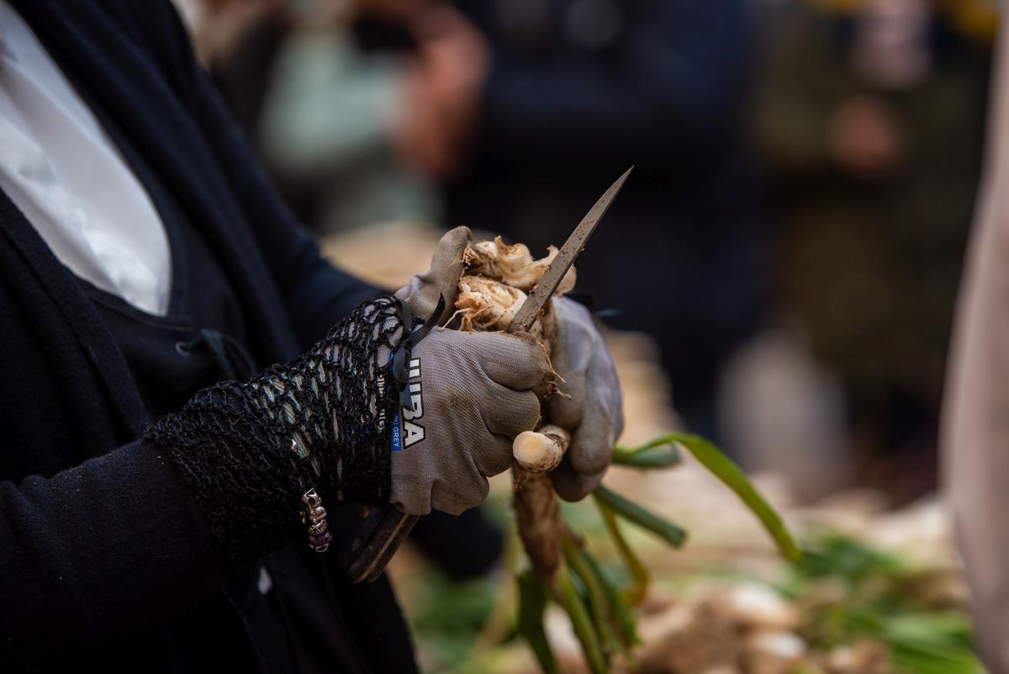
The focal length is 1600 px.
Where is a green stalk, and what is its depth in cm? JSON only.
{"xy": [737, 487], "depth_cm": 89.2}
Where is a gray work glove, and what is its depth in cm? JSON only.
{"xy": [461, 396], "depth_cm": 72.1}
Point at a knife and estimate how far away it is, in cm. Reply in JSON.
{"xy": [389, 517], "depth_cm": 76.5}
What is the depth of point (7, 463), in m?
0.736
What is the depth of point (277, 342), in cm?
85.6
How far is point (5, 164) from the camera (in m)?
0.758
